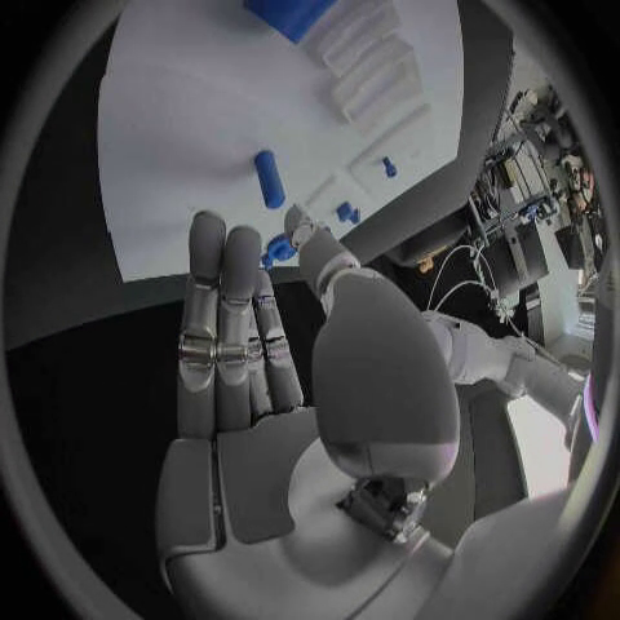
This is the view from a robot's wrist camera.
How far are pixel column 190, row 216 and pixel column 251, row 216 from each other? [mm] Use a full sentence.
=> The distance from pixel column 190, row 216 to pixel column 251, row 216 is 73 mm.
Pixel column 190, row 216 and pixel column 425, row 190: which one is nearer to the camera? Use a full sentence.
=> Between pixel column 425, row 190 and pixel column 190, row 216, the nearer to the camera turns out to be pixel column 190, row 216.
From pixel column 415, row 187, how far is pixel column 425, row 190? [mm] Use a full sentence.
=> Taking depth into account, pixel column 415, row 187 and pixel column 425, row 190 are 48 mm apart.
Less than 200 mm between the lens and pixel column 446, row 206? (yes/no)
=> no
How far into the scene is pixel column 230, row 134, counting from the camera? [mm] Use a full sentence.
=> Seen from the camera, pixel column 230, row 134 lies at a depth of 92 mm.
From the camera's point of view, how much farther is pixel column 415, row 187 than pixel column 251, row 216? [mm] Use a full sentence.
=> Seen from the camera, pixel column 415, row 187 lies further off than pixel column 251, row 216 by about 68 mm.
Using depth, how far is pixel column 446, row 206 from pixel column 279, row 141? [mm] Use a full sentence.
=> Pixel column 446, row 206 and pixel column 279, row 141 sit about 546 mm from each other.
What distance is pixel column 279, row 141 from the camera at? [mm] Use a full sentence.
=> The z-distance from the camera to pixel column 279, row 141 is 117 mm.
